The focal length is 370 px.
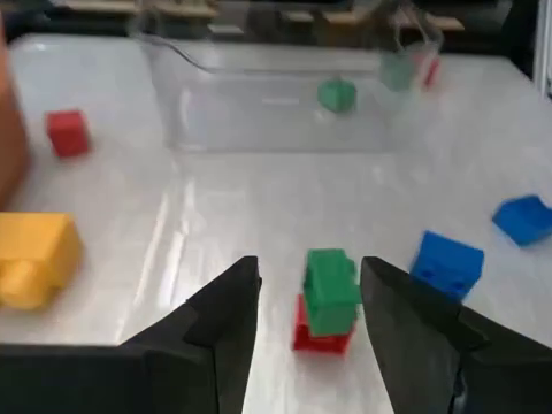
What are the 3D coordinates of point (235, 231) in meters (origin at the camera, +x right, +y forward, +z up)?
(-0.032, 0.287, -0.019)

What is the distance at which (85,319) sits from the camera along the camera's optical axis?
0.749ft

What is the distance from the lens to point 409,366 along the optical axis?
0.245 ft

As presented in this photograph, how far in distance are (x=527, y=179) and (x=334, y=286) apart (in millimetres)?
278

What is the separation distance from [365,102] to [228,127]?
0.123 m

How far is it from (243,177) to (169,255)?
4.03 inches

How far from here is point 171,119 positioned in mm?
330

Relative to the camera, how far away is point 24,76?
17.54 inches

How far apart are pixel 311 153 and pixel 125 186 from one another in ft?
0.570

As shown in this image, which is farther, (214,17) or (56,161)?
(214,17)

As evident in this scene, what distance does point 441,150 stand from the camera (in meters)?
0.381

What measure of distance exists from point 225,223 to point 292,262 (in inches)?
2.45

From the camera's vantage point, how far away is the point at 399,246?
28.8cm

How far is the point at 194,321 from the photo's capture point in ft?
0.220

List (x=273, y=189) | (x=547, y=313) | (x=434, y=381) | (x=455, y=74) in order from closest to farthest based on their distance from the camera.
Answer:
(x=434, y=381), (x=547, y=313), (x=273, y=189), (x=455, y=74)

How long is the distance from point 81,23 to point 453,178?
553 millimetres

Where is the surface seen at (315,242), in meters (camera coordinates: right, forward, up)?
(0.030, 0.285, -0.027)

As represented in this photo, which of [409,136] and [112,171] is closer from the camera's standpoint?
[112,171]

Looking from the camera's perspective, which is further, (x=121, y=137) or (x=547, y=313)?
(x=121, y=137)

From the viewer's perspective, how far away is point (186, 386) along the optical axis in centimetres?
4.7

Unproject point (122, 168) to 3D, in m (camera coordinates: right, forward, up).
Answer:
(-0.139, 0.333, 0.035)

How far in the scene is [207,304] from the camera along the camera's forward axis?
0.074 m

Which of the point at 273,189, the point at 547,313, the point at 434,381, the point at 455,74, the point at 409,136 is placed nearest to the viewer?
the point at 434,381
